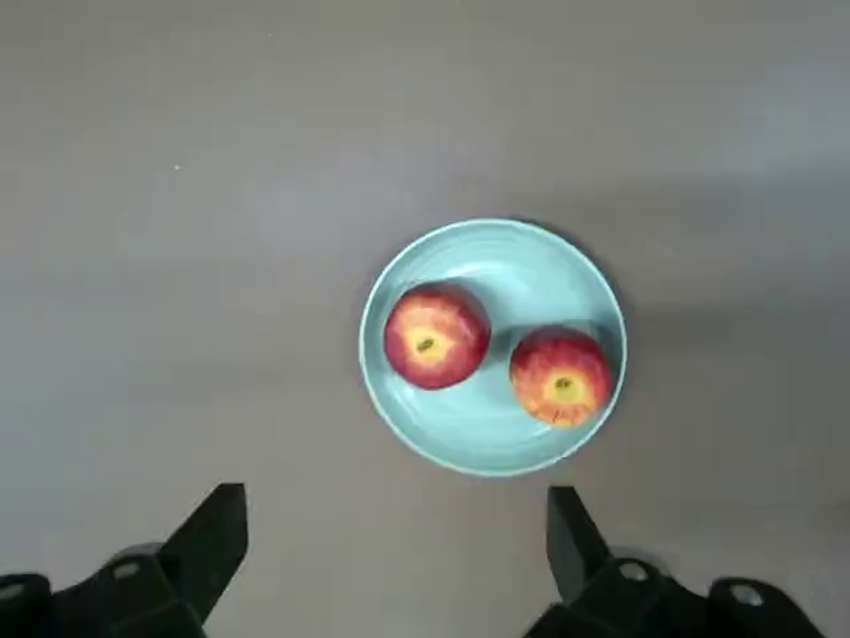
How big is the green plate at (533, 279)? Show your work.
True size ≈ 20.1 cm
Edges: (359, 347), (626, 347)
Apparent size = 626 - 359 = 267 px
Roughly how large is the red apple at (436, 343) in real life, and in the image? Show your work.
True size ≈ 7.2 cm
Edges: (436, 283), (436, 388)
Apparent size = 388 - 283 = 105 px
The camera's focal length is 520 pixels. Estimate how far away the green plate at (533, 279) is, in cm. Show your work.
Depth = focal length × true size / apparent size = 520 × 20.1 / 267 = 39.1 cm
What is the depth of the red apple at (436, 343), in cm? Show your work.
Depth = focal length × true size / apparent size = 520 × 7.2 / 105 = 35.7 cm
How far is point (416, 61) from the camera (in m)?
0.38
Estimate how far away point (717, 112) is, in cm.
34.7
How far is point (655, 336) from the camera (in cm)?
38.7
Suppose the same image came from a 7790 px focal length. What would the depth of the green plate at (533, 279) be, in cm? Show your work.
Depth = focal length × true size / apparent size = 7790 × 20.1 / 267 = 586.4 cm
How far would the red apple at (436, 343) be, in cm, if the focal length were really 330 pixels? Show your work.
Depth = focal length × true size / apparent size = 330 × 7.2 / 105 = 22.6 cm
